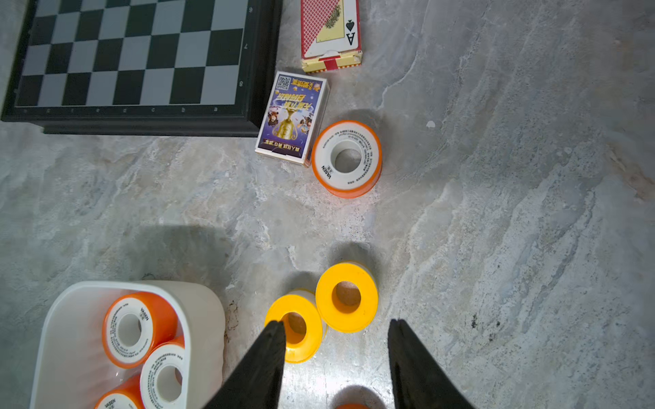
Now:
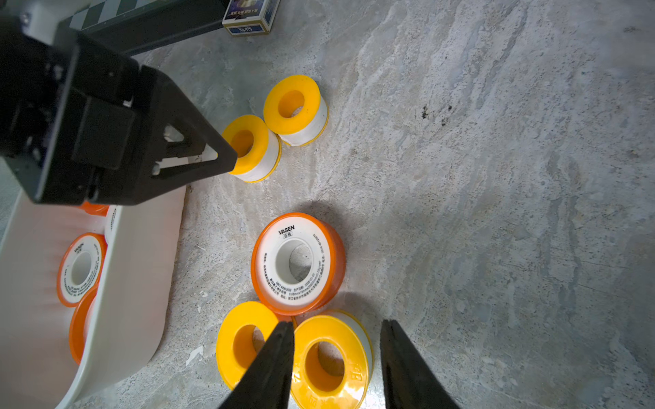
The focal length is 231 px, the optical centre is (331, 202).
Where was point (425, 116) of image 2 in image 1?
[474, 325]
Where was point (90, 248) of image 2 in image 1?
[125, 407]
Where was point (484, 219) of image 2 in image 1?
out of view
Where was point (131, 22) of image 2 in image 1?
[136, 117]
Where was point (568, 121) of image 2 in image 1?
[598, 368]
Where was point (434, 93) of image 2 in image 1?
[485, 303]
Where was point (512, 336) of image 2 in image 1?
out of view
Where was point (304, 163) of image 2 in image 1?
[352, 343]
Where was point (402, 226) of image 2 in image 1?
out of view
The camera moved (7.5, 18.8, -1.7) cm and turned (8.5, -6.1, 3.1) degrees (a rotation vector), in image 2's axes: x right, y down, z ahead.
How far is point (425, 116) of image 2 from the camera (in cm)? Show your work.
Same point in image 1: (474, 325)
Lens distortion: small, but non-square pixels can throw off triangulation
Depth ≈ 18.9 cm
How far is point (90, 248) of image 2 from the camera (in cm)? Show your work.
Same point in image 1: (125, 407)
Lens distortion: small, but non-square pixels can throw off triangulation
Depth ≈ 23.3 cm
